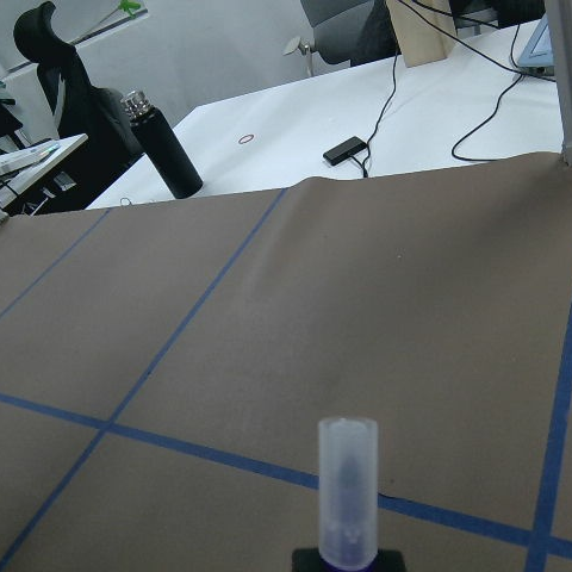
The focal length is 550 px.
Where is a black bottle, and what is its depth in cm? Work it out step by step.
Position in the image: (150, 128)
Endpoints: (145, 153), (174, 136)
Size in pixels = sqrt((174 - 145)^2 + (153 - 136)^2) = 34 px
Actual size: about 6.8 cm
Depth = focal length * actual size / size in pixels = 550 * 6.8 / 34 = 110.0 cm
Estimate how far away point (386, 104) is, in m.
1.118
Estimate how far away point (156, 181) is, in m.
1.299
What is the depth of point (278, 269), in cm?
62.9
